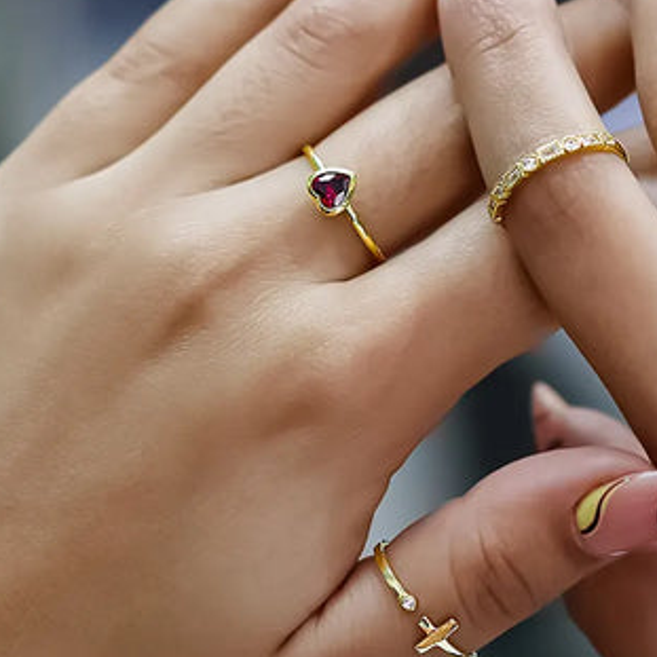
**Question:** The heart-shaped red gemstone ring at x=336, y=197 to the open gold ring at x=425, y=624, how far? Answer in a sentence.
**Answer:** The open gold ring at x=425, y=624 lies at a distance from the heart-shaped red gemstone ring at x=336, y=197 of about 5.9 cm.

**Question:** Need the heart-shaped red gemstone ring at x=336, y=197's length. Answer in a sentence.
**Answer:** The object referred to as the heart-shaped red gemstone ring at x=336, y=197 is roughly 1.9 cm long.

